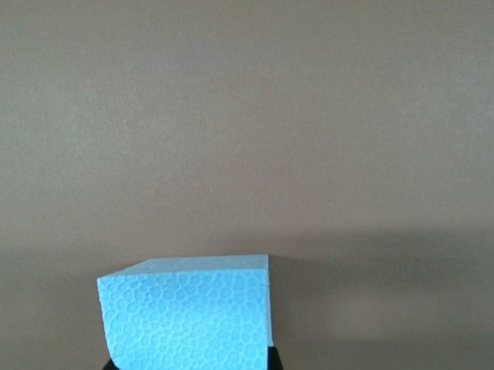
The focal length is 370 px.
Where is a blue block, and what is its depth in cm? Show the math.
Location: (186, 320)
Edges: (110, 354), (266, 348)
Size in pixels = √((266 − 110)² + (354 − 348)²) = 156 px
True size ≈ 5.5 cm
Distance from the camera = focal length × true size / size in pixels = 370 × 5.5 / 156 = 13.0 cm
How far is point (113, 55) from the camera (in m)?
0.180
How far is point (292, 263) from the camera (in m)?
0.184
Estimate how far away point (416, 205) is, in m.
0.177
